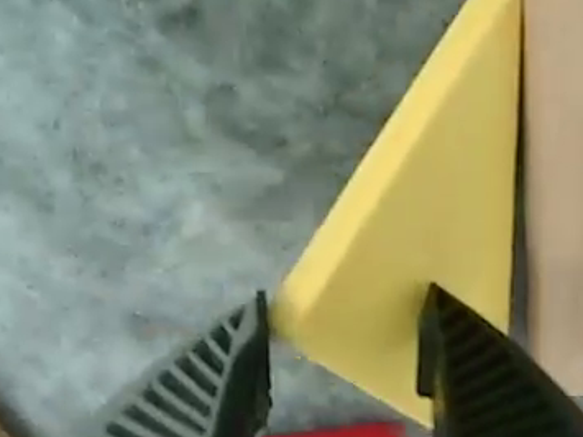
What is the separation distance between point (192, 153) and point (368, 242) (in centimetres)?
3.8

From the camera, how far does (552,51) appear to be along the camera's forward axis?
4.85 inches

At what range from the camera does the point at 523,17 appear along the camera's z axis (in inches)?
4.90

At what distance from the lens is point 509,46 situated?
12.4 centimetres

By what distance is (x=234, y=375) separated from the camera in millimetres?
104

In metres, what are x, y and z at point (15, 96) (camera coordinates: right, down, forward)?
(-0.048, -0.021, 0.134)

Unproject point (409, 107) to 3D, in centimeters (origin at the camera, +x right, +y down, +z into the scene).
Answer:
(2.0, -1.8, 12.2)

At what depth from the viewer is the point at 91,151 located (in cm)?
13.6

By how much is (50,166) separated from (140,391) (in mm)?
54

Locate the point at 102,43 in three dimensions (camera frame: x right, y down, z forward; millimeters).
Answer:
(-32, -30, 130)

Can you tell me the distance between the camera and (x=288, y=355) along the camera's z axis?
5.85 inches

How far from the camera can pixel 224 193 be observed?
0.14 metres

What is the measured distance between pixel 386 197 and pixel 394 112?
0.063ft

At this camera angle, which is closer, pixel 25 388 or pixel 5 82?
pixel 5 82

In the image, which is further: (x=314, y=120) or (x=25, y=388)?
(x=25, y=388)

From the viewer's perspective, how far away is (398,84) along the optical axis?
128mm

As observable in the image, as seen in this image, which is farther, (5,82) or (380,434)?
(380,434)

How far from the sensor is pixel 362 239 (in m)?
0.12

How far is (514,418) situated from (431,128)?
0.05m

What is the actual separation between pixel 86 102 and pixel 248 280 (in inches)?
1.71

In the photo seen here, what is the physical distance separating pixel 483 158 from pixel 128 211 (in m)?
0.07
